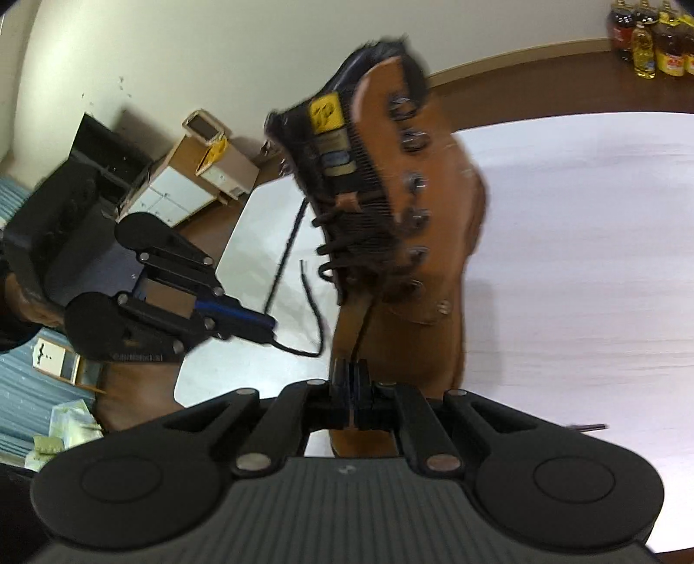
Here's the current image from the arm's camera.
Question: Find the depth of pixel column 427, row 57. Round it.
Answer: Close to 138 centimeters.

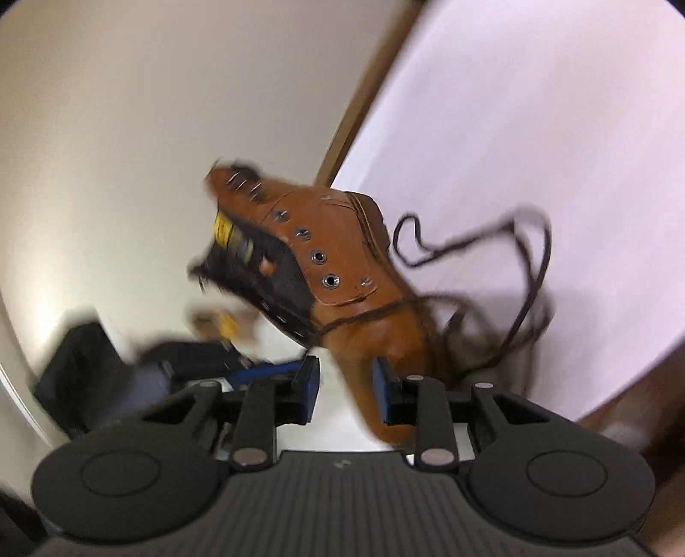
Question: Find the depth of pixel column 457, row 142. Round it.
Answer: Close to 25 centimeters.

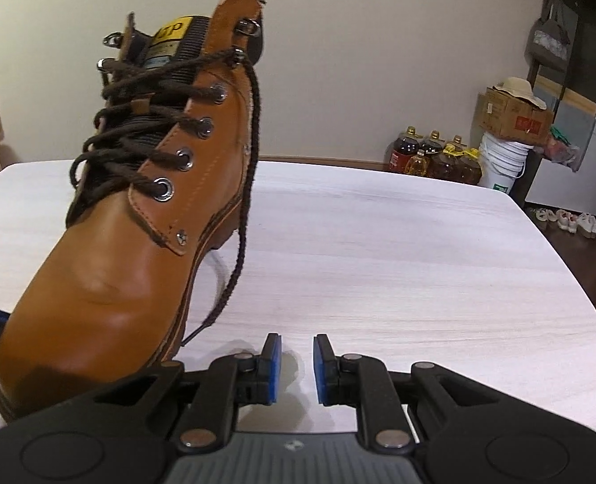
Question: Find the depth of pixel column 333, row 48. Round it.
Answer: Close to 157 centimeters.

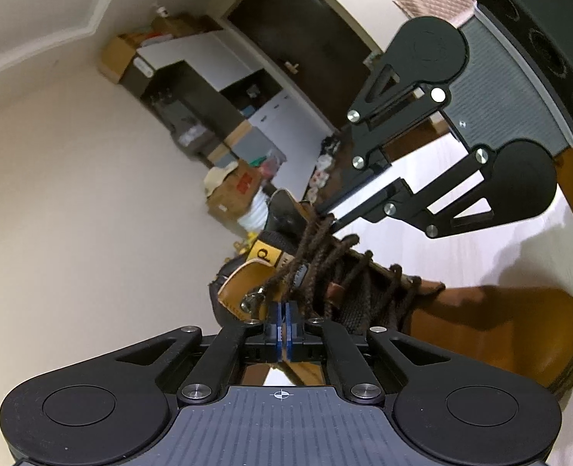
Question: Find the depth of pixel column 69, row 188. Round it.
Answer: Close to 152 centimeters.

